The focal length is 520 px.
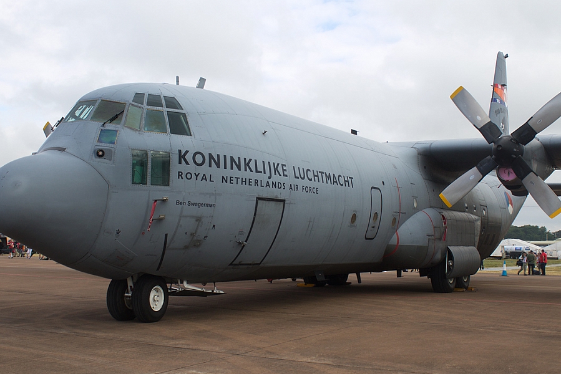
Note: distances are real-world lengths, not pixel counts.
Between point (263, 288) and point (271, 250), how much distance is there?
21.6 feet

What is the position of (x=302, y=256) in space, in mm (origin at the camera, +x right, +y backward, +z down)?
(463, -10995, 1482)

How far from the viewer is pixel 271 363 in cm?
608

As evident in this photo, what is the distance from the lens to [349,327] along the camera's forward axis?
8.74 m

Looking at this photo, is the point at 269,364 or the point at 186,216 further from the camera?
the point at 186,216

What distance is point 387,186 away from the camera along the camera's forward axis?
1374cm

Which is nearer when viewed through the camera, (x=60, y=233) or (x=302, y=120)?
(x=60, y=233)

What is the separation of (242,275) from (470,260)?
9044 millimetres

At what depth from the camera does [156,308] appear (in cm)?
869

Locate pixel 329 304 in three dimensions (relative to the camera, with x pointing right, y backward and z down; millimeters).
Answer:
(1147, -12040, 2741)

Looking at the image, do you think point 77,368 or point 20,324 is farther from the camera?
point 20,324

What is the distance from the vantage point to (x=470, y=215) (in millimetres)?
17086

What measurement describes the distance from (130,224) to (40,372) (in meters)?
2.76

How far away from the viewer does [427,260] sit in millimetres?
14624

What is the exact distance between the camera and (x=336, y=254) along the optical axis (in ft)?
39.8

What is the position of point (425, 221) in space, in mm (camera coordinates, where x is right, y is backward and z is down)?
(4155, -14832, 991)

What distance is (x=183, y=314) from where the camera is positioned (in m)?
9.91

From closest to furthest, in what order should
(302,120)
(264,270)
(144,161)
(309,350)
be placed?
1. (309,350)
2. (144,161)
3. (264,270)
4. (302,120)

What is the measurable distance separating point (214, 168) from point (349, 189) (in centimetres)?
431

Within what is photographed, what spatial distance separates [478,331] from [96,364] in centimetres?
592

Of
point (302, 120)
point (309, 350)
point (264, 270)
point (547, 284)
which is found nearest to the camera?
point (309, 350)

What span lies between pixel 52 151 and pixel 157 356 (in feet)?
11.9

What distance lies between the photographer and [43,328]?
8.20 m
